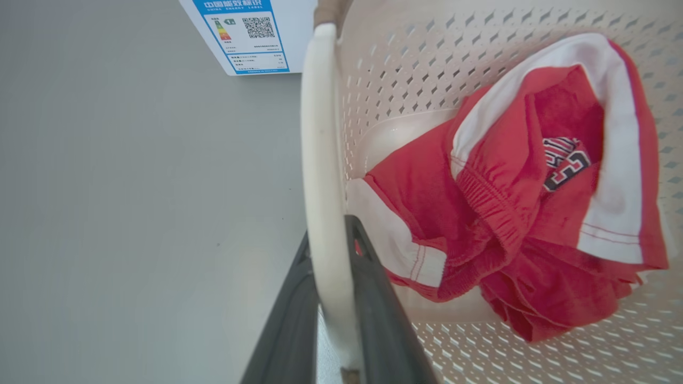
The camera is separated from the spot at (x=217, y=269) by 9.0 inches.
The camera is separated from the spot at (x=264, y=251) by 9.1 inches.
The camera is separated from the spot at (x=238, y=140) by 9.9 inches.
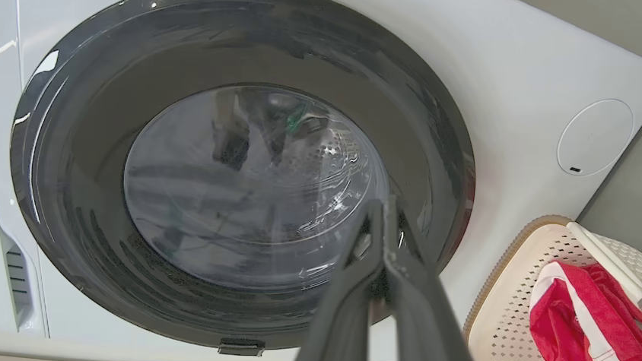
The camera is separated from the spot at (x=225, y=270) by 21.4 inches.
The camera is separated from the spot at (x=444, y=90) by 13.6 inches.
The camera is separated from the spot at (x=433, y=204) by 16.8 inches.
